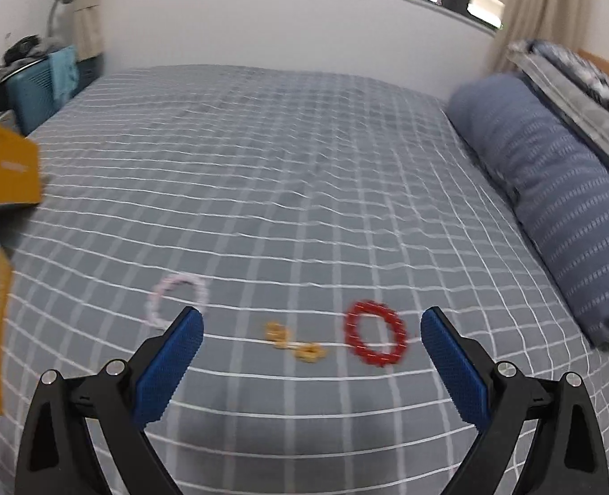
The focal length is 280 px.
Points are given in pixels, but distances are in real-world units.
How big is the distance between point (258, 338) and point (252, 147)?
420mm

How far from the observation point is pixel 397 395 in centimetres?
22.6

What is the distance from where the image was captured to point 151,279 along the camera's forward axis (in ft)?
0.937

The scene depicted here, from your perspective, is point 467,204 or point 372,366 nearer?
point 372,366

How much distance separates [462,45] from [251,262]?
110.9 centimetres

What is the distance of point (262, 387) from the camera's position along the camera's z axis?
22.1 cm

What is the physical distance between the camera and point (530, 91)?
459 millimetres

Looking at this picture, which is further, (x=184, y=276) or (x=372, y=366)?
(x=184, y=276)

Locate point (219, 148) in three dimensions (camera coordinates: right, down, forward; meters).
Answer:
(-0.178, -0.203, 0.528)

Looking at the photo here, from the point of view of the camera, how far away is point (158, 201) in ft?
1.274

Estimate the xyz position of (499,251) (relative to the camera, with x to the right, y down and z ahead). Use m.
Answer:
(0.342, 0.012, 0.398)

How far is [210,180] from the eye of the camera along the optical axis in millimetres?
445

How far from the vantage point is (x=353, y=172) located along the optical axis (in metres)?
0.524

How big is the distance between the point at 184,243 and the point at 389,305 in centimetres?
26.4

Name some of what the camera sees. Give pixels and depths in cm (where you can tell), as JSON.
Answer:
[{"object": "red bracelet", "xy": [376, 340]}, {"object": "bed", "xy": [308, 176], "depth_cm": 48.9}]

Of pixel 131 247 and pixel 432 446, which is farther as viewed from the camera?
pixel 131 247

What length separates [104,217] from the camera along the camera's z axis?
0.344m

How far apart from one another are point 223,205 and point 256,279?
0.154 meters
